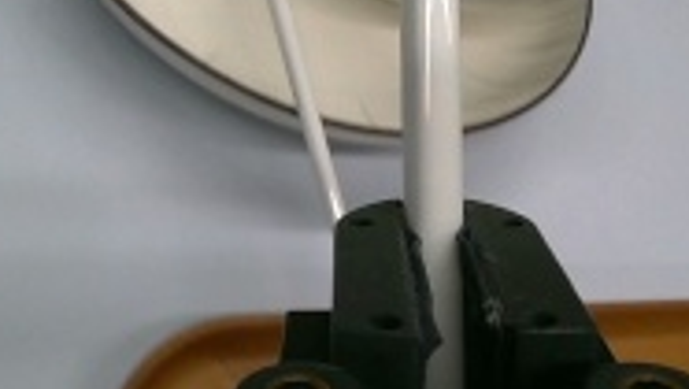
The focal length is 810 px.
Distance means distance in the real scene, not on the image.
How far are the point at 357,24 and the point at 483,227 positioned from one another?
170 millimetres

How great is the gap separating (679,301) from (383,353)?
0.649ft

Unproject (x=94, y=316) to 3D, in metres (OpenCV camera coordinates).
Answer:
(-0.059, 0.029, 0.192)

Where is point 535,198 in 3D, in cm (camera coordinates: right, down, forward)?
(6.2, 0.1, 25.9)

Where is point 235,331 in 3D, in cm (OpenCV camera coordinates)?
(-2.6, 3.3, 18.9)

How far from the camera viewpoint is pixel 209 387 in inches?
7.44

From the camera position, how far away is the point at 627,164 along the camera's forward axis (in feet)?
0.93

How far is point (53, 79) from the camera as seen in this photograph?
21.9 cm

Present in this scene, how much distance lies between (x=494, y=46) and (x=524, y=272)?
191 mm

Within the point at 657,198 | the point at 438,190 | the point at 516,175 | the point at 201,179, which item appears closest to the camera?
the point at 438,190

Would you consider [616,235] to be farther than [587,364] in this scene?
Yes

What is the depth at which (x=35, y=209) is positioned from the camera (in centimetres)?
20.0

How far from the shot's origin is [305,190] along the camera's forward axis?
22.9 centimetres

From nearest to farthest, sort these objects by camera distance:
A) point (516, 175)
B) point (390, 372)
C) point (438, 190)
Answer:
point (390, 372), point (438, 190), point (516, 175)

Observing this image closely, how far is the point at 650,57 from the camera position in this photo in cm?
31.9

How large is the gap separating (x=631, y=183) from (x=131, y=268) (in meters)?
0.17

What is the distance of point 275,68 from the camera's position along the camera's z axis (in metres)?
0.24

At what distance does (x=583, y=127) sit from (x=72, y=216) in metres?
0.18

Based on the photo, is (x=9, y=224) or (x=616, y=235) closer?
(x=9, y=224)

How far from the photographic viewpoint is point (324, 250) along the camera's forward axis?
0.22 m

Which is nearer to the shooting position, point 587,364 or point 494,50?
point 587,364

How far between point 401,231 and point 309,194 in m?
0.13

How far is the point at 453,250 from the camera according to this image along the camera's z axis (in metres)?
0.10
